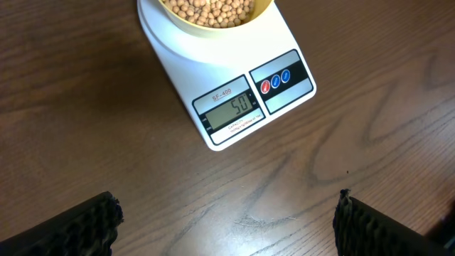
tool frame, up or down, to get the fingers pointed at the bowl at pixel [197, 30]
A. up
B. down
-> A
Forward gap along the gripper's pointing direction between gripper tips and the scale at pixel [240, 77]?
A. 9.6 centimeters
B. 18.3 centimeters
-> B
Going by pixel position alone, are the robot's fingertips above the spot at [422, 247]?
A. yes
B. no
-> A
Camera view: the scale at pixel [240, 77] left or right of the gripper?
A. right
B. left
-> A
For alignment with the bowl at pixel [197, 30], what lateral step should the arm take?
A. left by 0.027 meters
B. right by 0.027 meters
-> A
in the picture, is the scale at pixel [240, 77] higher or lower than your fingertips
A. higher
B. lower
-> A
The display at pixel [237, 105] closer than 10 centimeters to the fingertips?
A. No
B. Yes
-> A
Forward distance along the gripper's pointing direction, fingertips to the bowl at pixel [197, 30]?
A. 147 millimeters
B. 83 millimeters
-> A
